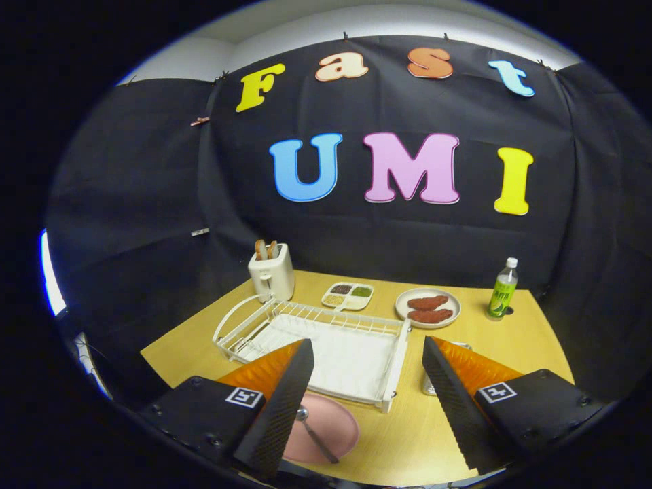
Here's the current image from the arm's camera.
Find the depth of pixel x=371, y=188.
773 millimetres.

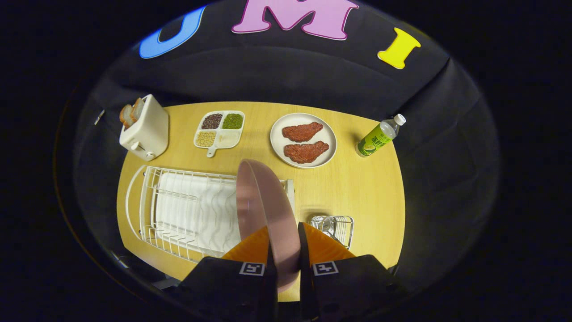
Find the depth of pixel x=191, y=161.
359 millimetres.

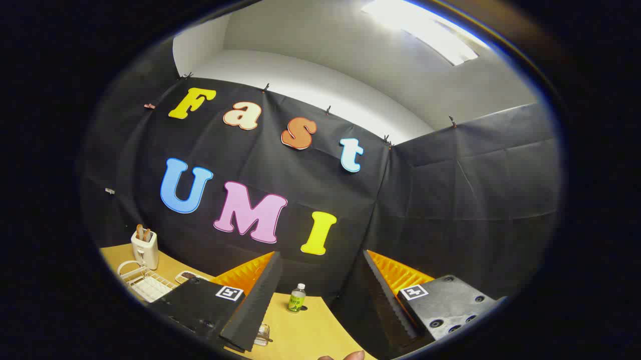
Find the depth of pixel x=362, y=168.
1099 millimetres.

